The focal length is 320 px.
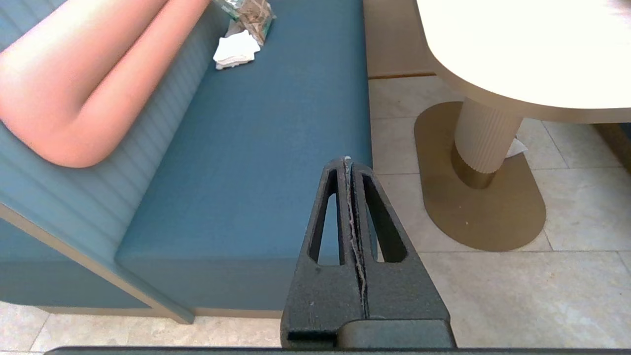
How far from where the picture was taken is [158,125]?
2.515 ft

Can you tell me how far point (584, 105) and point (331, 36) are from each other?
82.0 cm

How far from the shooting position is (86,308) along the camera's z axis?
3.123 ft

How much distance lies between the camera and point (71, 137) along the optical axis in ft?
1.637

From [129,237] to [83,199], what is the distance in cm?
11.4

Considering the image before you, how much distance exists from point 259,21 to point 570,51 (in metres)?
0.909

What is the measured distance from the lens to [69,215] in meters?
0.531

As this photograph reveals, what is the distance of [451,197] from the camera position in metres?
1.135

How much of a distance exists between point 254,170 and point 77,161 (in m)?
0.310

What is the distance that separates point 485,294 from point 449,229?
22.4 cm

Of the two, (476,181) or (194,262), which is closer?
(194,262)

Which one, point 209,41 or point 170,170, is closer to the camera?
point 170,170

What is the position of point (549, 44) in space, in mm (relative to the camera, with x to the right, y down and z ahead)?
(299, -177, 407)

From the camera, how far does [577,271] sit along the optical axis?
0.927 metres

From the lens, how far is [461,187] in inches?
45.63

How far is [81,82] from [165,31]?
260mm

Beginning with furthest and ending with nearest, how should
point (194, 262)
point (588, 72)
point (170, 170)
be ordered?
point (170, 170), point (194, 262), point (588, 72)

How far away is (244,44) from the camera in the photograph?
1025 mm

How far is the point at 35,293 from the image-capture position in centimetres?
82.0

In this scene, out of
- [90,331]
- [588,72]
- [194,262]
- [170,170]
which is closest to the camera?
[588,72]

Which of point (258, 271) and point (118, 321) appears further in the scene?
point (118, 321)

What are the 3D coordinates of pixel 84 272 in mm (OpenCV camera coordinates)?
(-480, 186, 666)

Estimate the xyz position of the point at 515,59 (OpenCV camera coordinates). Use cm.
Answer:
(24.8, -15.2, 39.5)
